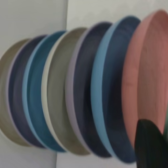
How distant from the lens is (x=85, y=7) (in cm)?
51.7

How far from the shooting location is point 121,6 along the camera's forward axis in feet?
1.534

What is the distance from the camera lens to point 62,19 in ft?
1.820

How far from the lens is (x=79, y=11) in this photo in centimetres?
52.5

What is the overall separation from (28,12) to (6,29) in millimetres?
77

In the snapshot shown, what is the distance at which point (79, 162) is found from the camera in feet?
1.510

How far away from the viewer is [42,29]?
0.507m

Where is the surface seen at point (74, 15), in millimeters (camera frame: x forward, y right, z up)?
(531, -24, 169)

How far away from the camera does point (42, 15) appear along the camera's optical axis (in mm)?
510

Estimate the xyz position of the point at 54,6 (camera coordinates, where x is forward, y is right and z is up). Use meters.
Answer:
(0.539, -0.074, 0.194)

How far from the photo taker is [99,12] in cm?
49.6

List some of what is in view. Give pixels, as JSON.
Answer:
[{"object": "salmon plate", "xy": [148, 80]}]
